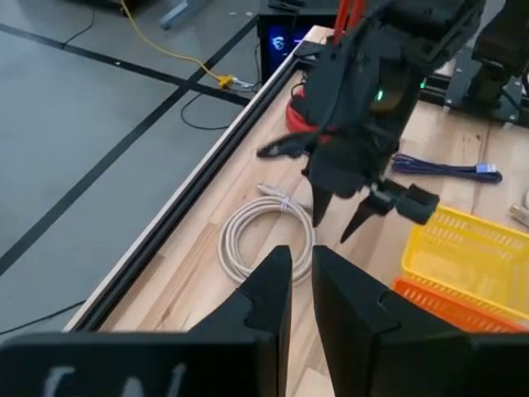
The gripper is lined up with the orange basket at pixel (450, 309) once it moves 193 mm right and 196 mm down.
From the viewpoint of this photo, the orange basket is 403 mm away.
